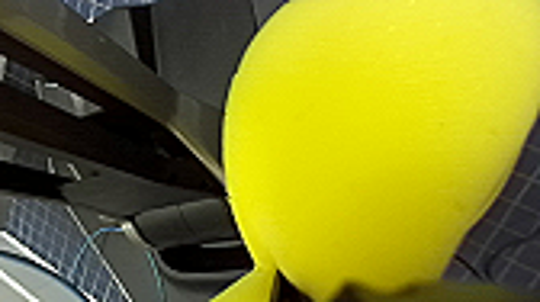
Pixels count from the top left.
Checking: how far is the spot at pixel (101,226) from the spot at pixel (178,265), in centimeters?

16.8 centimeters

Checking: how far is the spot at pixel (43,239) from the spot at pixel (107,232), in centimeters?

66.5 centimeters

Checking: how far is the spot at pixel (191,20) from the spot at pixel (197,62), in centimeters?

7.2 centimeters

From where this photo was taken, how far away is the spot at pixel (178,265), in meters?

0.392 meters

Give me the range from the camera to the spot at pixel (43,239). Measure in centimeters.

91.0 centimeters

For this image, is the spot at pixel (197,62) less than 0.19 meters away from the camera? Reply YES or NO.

NO

